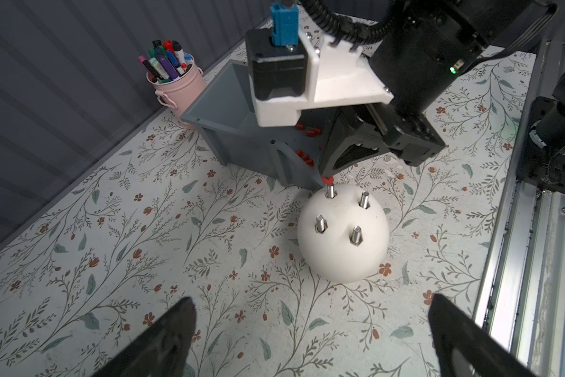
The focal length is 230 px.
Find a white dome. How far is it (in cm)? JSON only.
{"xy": [343, 252], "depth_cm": 25.5}
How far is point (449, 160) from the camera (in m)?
0.421
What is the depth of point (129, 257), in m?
0.392
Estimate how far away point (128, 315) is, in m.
0.345
